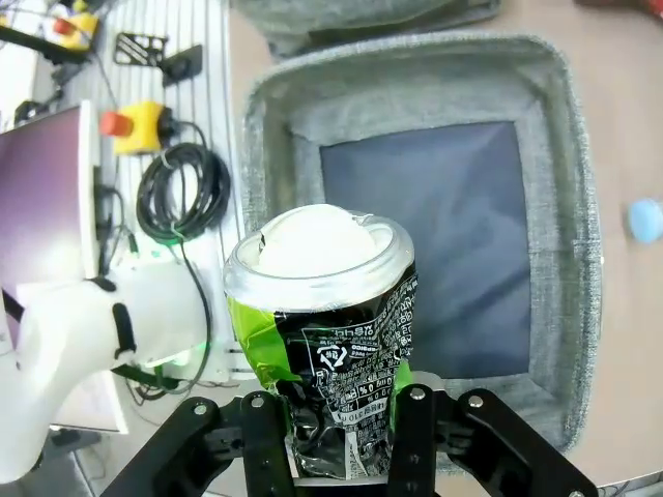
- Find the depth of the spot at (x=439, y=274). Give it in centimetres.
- 28.5cm
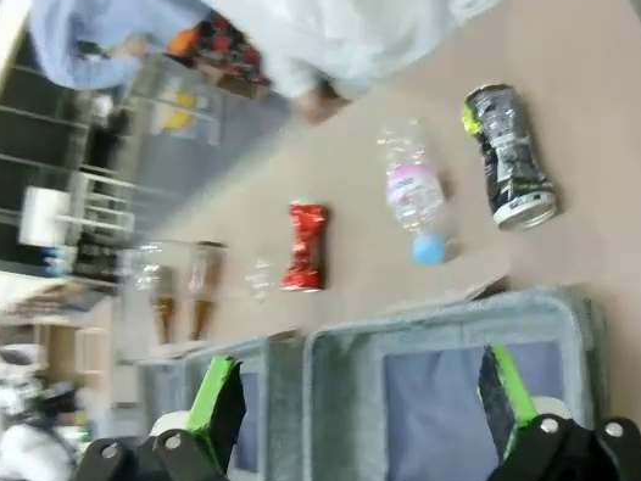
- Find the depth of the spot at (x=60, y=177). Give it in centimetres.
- 515.9cm
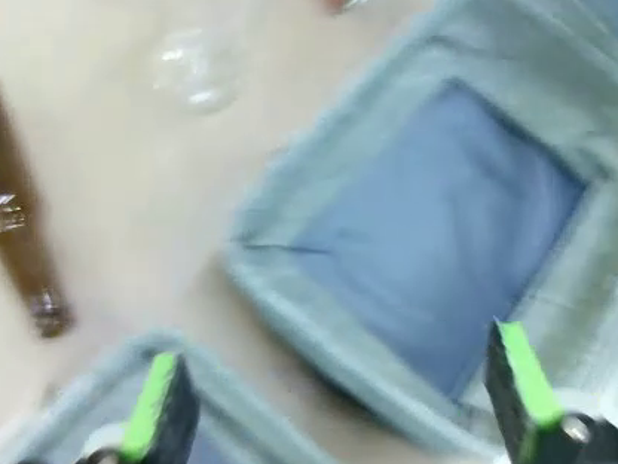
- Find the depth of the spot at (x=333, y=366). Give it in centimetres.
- 29.8cm
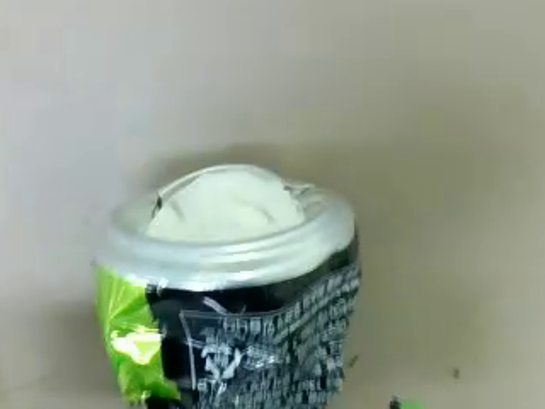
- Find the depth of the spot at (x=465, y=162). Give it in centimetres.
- 15.9cm
